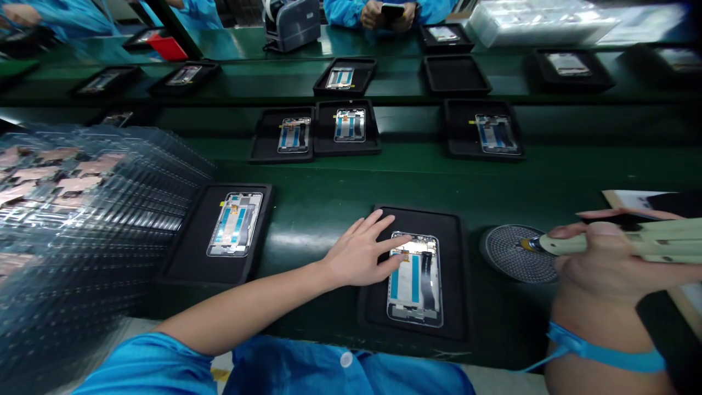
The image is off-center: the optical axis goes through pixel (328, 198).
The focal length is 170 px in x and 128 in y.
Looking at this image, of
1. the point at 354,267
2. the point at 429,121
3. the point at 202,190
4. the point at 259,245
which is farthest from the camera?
the point at 429,121

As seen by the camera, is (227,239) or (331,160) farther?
(331,160)

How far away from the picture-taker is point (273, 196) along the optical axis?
1.212ft

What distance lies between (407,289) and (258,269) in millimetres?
248

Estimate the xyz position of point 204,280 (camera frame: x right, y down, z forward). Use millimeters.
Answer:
(-202, 176, 284)

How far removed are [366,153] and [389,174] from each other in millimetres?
87

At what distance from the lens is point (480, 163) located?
0.377 m

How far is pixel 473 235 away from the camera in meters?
0.317

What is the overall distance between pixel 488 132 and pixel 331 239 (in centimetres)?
48.9

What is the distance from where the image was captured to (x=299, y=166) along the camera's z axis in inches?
15.80

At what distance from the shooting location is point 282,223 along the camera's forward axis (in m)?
0.344

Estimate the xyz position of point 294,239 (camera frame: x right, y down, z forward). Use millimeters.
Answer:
(-63, 101, 326)

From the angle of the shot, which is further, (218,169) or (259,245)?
(218,169)

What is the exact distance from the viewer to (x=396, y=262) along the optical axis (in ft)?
0.882

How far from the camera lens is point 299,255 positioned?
313mm

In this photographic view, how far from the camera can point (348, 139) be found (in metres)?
0.423

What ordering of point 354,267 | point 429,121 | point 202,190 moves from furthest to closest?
1. point 429,121
2. point 202,190
3. point 354,267

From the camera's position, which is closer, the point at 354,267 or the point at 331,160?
the point at 354,267

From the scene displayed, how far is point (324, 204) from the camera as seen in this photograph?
0.356 meters

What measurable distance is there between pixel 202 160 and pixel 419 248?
485mm

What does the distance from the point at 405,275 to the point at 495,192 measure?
285 millimetres

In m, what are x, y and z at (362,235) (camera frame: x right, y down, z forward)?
(0.054, 0.078, 0.283)

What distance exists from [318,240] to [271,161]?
260 millimetres
